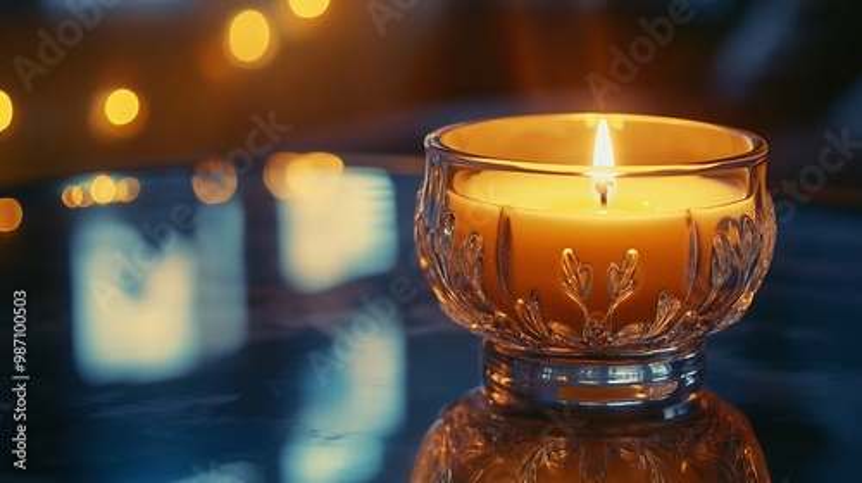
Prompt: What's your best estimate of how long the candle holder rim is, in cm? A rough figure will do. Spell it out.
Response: Ten centimetres.

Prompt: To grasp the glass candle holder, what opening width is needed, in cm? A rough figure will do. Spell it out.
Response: Ten centimetres.

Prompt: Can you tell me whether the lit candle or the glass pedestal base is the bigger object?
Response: The lit candle.

